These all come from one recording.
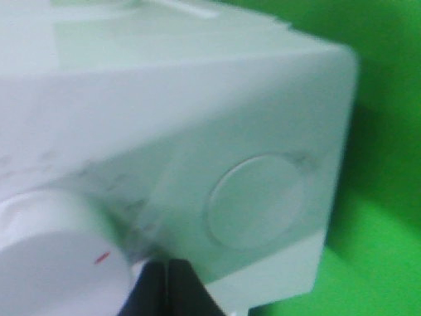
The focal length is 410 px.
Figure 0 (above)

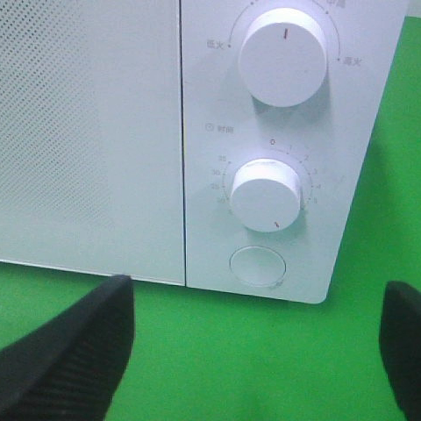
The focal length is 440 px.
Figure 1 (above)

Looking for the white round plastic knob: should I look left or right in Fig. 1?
right
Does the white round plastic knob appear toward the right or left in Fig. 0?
left
